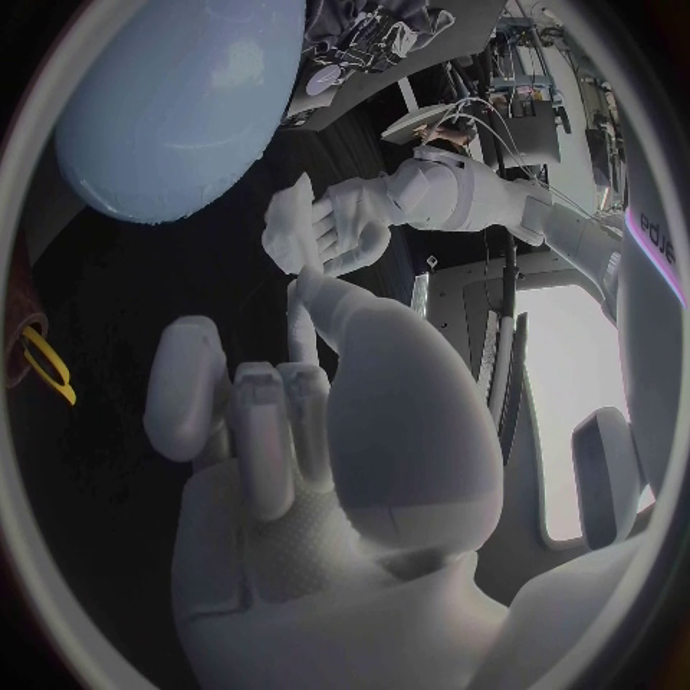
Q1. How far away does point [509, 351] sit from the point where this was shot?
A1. Approximately 444 millimeters.

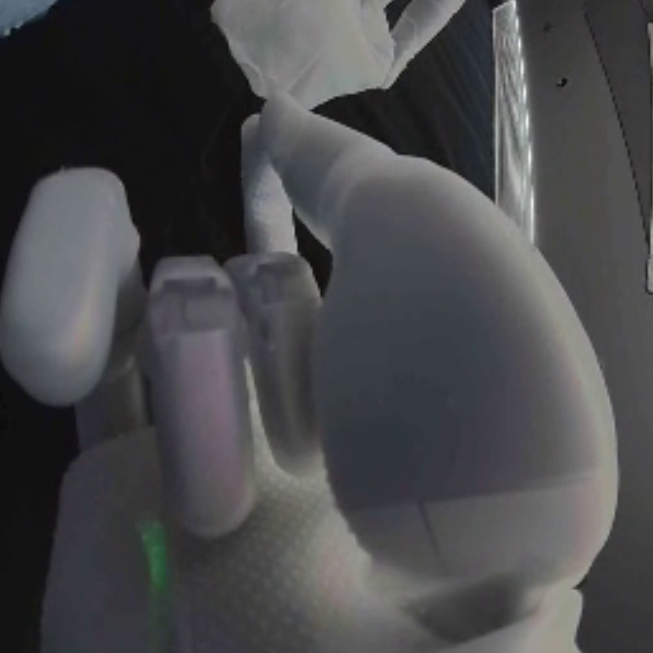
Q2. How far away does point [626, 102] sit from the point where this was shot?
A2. Approximately 1177 millimeters.

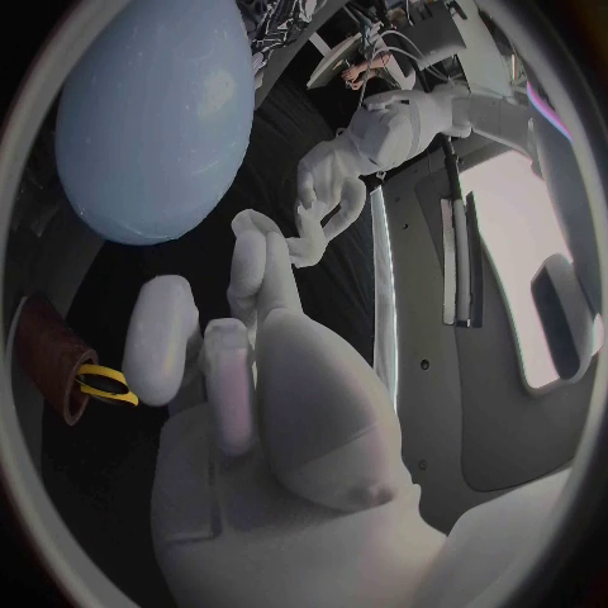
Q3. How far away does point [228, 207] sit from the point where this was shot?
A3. Approximately 706 millimeters.

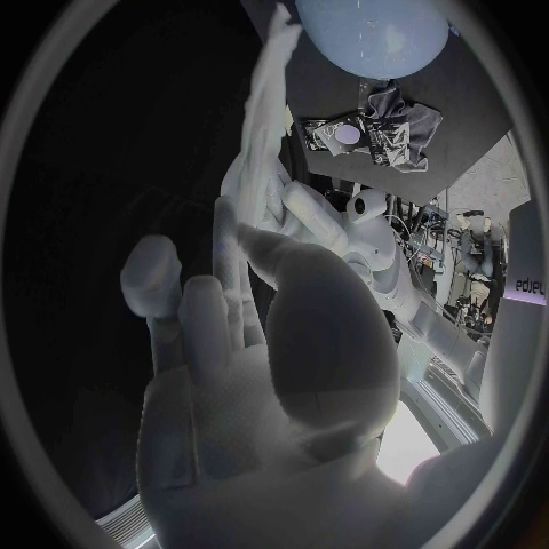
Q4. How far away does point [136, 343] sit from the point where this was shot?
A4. Approximately 413 millimeters.

